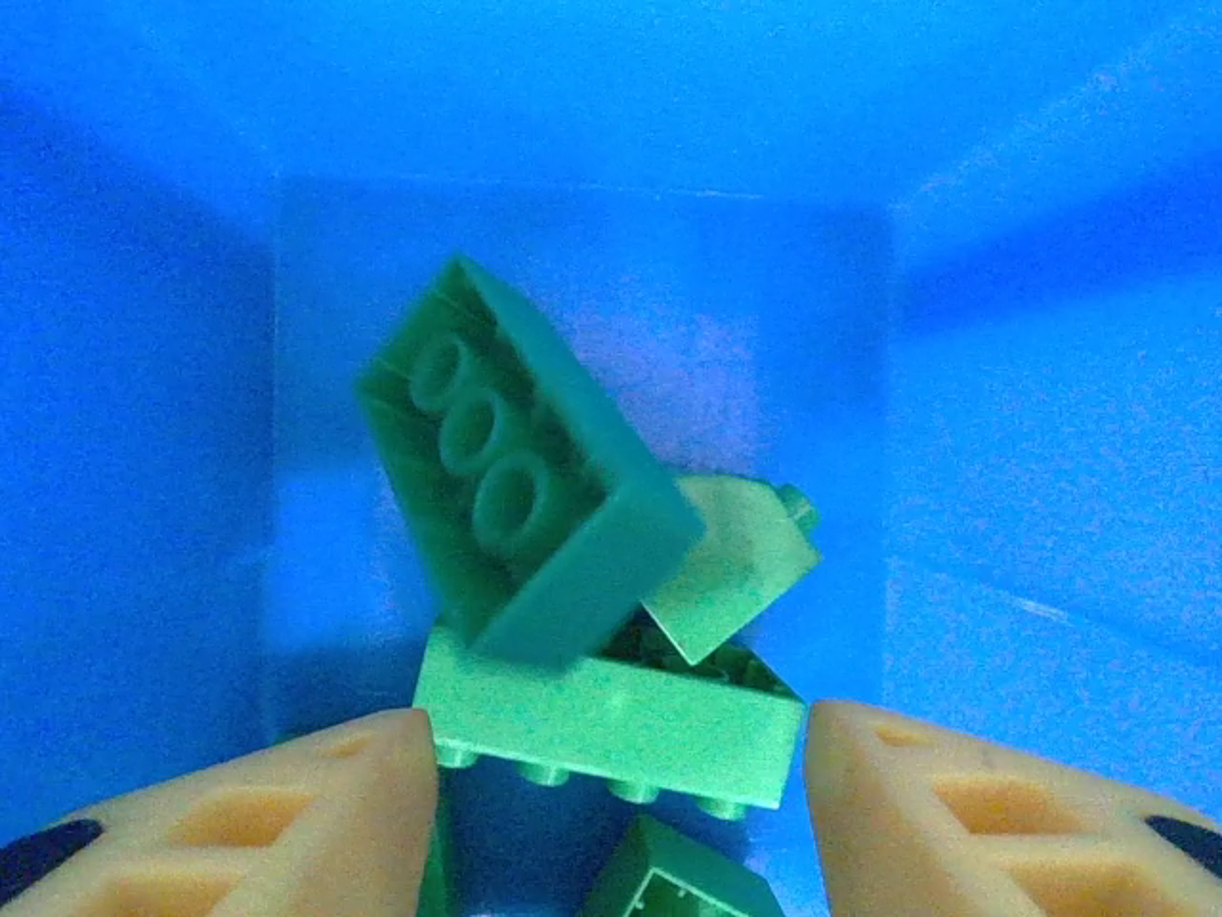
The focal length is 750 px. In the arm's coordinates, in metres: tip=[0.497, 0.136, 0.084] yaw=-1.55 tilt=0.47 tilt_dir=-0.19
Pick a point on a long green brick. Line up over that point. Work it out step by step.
Long green brick: at (642, 721)
Spot straight below the gripper: (604, 684)
Gap right in the picture ≈ 0.006 m
Gap up in the picture ≈ -0.006 m
Picture right, in the arm's axes = (cos(yaw), sin(yaw)) = (cos(-1.55), sin(-1.55)) = (0.021, -1.000)
Picture up, in the arm's axes = (-sin(yaw), cos(yaw)) = (1.000, 0.021)
Move = gap right × picture right + gap up × picture up = 0.006 × (0.021, -1.000) + (-0.006) × (1.000, 0.021) = (-0.006, -0.006) m
New position = tip + move = (0.497, 0.136) + (-0.006, -0.006) = (0.491, 0.130) m
Distance to move = √((-0.006)² + (-0.006)²) = 0.008 m
Lined up to begin with (within 0.02 m)? 0.008 < 0.02, so yes
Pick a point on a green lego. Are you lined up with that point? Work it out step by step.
Green lego: at (503, 440)
Spot straight below the gripper: (604, 684)
Gap right in the picture ≈ -0.014 m
Gap up in the picture ≈ 0.039 m
Picture right, in the arm's axes = (cos(yaw), sin(yaw)) = (cos(-1.55), sin(-1.55)) = (0.021, -1.000)
Picture up, in the arm's axes = (-sin(yaw), cos(yaw)) = (1.000, 0.021)
Move = gap right × picture right + gap up × picture up = -0.014 × (0.021, -1.000) + 0.039 × (1.000, 0.021) = (0.039, 0.015) m
New position = tip + move = (0.497, 0.136) + (0.039, 0.015) = (0.536, 0.151) m
Distance to move = √(0.039² + 0.015²) = 0.042 m
Lined up (within 0.02 m)? 0.042 ≥ 0.02, so no
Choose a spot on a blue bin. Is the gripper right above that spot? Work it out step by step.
Blue bin: at (881, 256)
Spot straight below the gripper: (604, 684)
Gap right in the picture ≈ 0.062 m
Gap up in the picture ≈ 0.077 m
Picture right, in the arm's axes = (cos(yaw), sin(yaw)) = (cos(-1.55), sin(-1.55)) = (0.021, -1.000)
Picture up, in the arm's axes = (-sin(yaw), cos(yaw)) = (1.000, 0.021)
Move = gap right × picture right + gap up × picture up = 0.062 × (0.021, -1.000) + 0.077 × (1.000, 0.021) = (0.078, -0.060) m
New position = tip + move = (0.497, 0.136) + (0.078, -0.060) = (0.575, 0.076) m
Distance to move = √(0.078² + (-0.060)²) = 0.098 m
Lined up (within 0.02 m)? 0.098 ≥ 0.02, so no
